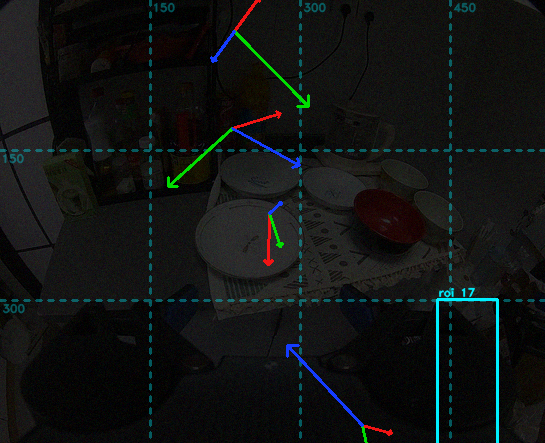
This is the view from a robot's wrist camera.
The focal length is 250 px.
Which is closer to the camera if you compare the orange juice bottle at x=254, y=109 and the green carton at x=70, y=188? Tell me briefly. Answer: The green carton is the nearer one.
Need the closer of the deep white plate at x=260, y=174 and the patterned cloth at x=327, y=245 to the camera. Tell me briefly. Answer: It's the patterned cloth.
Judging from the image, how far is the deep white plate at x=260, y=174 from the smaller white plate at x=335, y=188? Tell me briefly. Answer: Just about 0.191 metres.
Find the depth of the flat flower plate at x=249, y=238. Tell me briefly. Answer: The camera is 0.469 metres from the flat flower plate at x=249, y=238.
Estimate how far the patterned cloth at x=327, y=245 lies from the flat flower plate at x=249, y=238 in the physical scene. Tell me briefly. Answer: About 0.151 metres.
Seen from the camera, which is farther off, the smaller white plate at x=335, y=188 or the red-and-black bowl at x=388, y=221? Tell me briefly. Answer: The smaller white plate sits farther back.
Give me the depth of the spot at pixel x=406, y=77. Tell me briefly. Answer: About 0.699 metres.
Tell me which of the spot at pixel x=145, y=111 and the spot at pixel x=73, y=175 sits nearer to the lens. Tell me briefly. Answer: The spot at pixel x=73, y=175 sits closer.
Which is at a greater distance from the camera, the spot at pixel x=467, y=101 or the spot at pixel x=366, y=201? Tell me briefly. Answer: The spot at pixel x=467, y=101 is the more distant one.
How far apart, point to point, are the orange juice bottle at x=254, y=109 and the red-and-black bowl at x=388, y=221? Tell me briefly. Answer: approx 0.419 metres
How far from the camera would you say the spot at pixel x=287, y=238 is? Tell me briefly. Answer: Depth: 0.469 metres.
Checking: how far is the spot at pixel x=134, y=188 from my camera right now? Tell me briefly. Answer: Approximately 0.535 metres.
